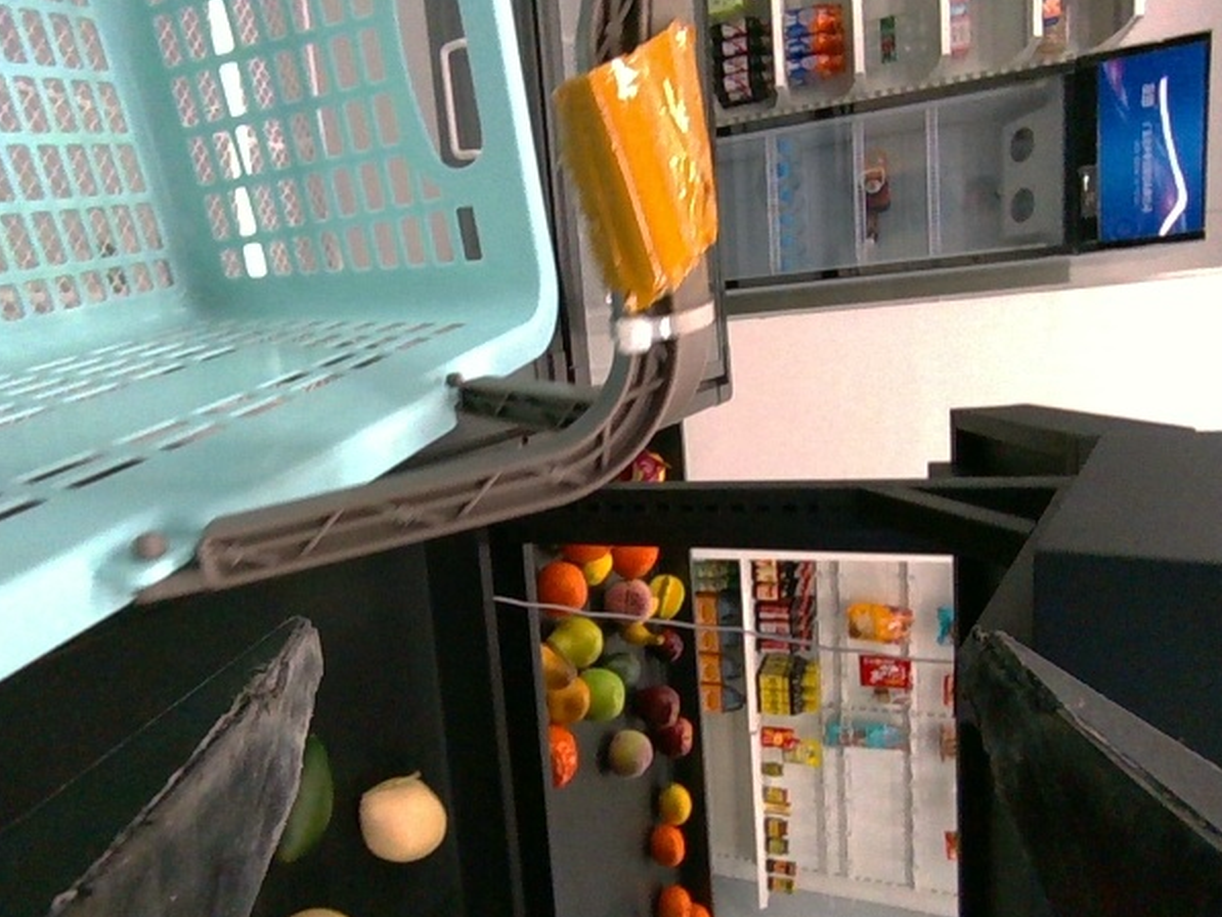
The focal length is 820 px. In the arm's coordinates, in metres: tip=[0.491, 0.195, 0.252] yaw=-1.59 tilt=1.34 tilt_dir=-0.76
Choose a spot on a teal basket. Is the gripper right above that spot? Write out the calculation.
Teal basket: at (226, 289)
Going straight down, the gripper lands: left of the picture
Gap right in the picture: about 0.191 m
Gap up in the picture: about 0.191 m
Picture right, in the arm's axes = (cos(yaw), sin(yaw)) = (cos(-1.59), sin(-1.59)) = (-0.019, -1.000)
Picture up, in the arm's axes = (-sin(yaw), cos(yaw)) = (1.000, -0.019)
Move = gap right * picture right + gap up * picture up = 0.191 * (-0.019, -1.000) + 0.191 * (1.000, -0.019) = (0.187, -0.195) m
New position = tip + move = (0.491, 0.195) + (0.187, -0.195) = (0.678, 0.000) m
Distance to move = sqrt(0.187^2 + (-0.195)^2) = 0.270 m
Lined up (within 0.02 m)? 0.270 >= 0.02, so no
